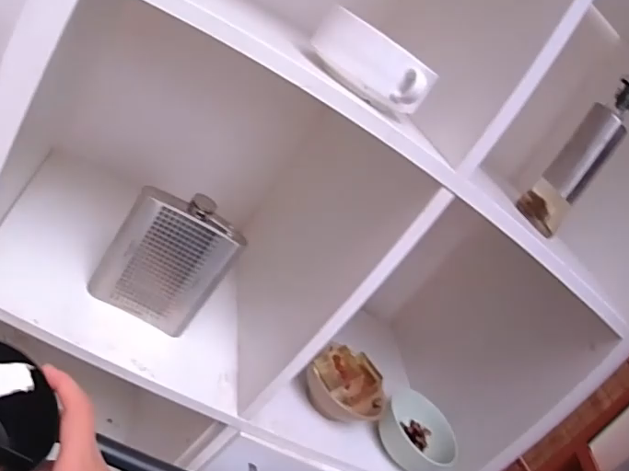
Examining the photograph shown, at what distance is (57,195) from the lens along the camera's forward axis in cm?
76.3

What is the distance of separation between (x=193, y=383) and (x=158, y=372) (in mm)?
45

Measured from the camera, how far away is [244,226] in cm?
90.9

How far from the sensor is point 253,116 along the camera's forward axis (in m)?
0.880

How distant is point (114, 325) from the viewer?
59.8 cm

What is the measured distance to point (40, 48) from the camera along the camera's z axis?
15.26 inches

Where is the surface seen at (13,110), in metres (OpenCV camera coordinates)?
(-0.239, -0.106, 0.408)

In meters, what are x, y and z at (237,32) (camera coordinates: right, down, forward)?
(-0.052, -0.154, 0.411)

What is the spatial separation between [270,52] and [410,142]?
0.456 feet

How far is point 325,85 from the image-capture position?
0.442 m

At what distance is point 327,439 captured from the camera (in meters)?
0.698

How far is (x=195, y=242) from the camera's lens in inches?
23.44

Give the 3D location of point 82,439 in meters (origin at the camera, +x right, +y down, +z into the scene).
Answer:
(-0.115, 0.106, 0.260)

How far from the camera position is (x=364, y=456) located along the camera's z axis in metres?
0.724
